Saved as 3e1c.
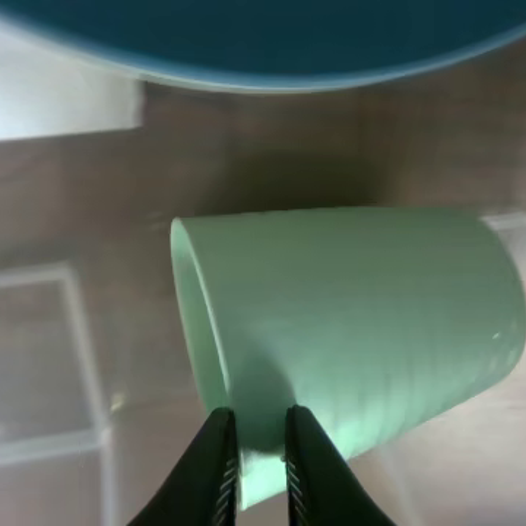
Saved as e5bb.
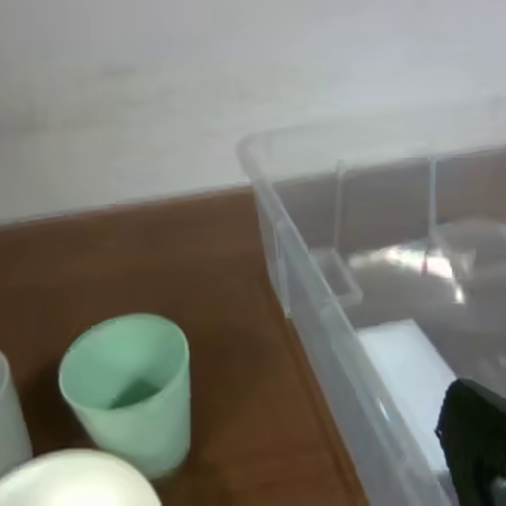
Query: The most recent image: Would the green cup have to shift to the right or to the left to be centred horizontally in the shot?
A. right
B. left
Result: A.
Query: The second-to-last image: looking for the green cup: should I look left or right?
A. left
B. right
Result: B.
